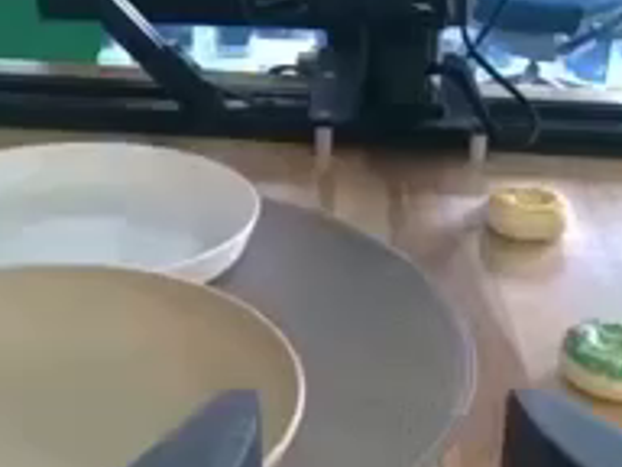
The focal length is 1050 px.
1. Work out how far the spot at <610, 312> is from the camera's viewpoint.
52.6 centimetres.
2. Now find how far the spot at <72, 118> is from the spot at <24, 228>.
18.2 centimetres.
3. checking depth order, the spot at <403, 384> or the spot at <536, 27> nearer the camera?
The spot at <403, 384>.
4. Is the distance from the camera to the spot at <429, 21> greater than the distance to the spot at <231, 176>? Reply YES or NO.
YES.
5. Compute the depth of the spot at <24, 228> in camera coordinates.
58.2 centimetres.
6. How far does the spot at <72, 118> lie from the point of view of this shot?
74.6 centimetres.
7. The spot at <536, 27> and the spot at <231, 176>: distance?
254.0 centimetres.
